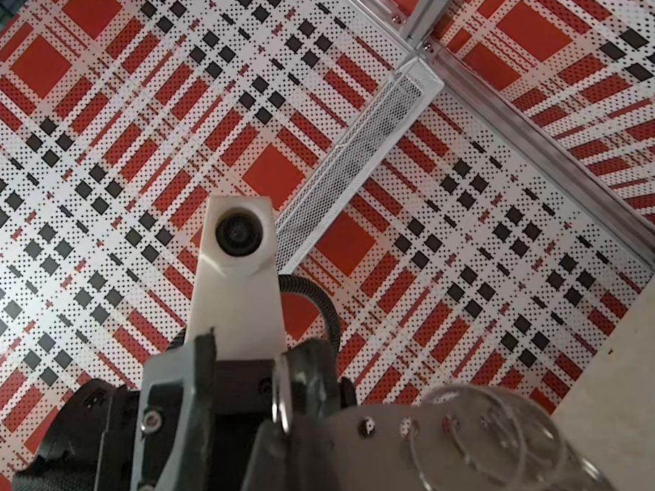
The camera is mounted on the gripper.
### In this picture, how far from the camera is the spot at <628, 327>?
0.677 meters.

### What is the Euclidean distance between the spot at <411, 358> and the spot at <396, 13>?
roughly 0.481 meters

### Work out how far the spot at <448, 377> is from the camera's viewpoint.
I'd say 0.758 meters.

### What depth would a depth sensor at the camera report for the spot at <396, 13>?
Roughly 0.707 meters from the viewpoint.

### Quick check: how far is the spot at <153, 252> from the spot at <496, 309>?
It comes to 0.516 meters.

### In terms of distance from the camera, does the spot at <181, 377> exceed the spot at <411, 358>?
no

